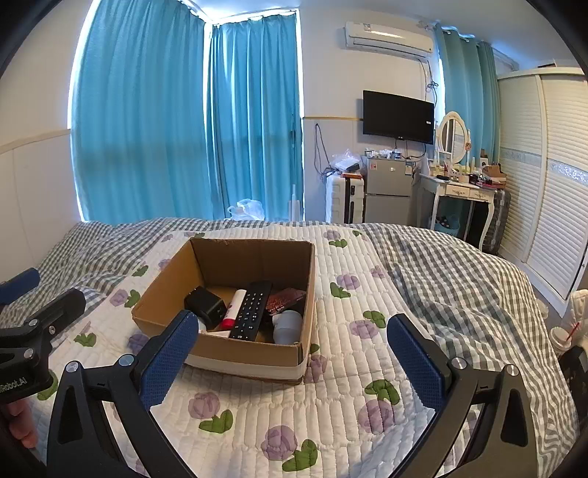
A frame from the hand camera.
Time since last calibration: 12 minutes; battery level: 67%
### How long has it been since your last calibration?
It has been 12 minutes since my last calibration.

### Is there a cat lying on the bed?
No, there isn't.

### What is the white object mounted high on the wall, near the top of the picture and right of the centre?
It is an air conditioner.

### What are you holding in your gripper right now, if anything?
Nothing

### If you measured straight from the dressing table near <463, 191> to the open cardboard box near <235, 355> with a ruler, what would you get?
Around 6.8 feet, point to point.

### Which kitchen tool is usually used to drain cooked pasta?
A colander

### Depth estimate for the black adapter block near <206, 305>, please.
That's 1.1 feet.

### Give an estimate of the distance between the white floral quilt near <331, 405> and point <307, 179>.
I'd say 6.9 feet.

